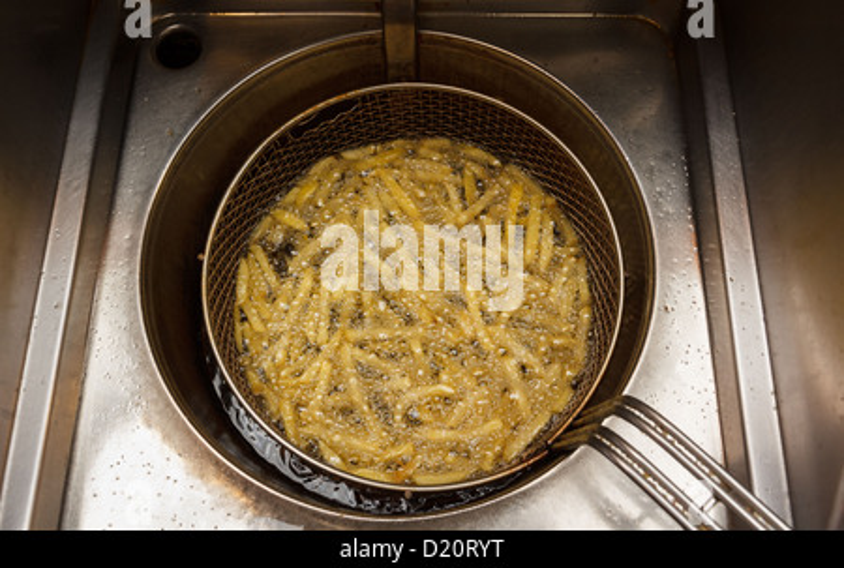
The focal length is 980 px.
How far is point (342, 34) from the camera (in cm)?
72.6
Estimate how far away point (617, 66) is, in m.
0.721
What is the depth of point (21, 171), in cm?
64.9
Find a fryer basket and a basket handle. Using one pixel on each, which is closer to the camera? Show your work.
Fryer basket: pixel (413, 124), depth ≈ 75.1 cm
Basket handle: pixel (657, 478), depth ≈ 56.4 cm
Comparison: 56.4 < 75.1
Closer: basket handle
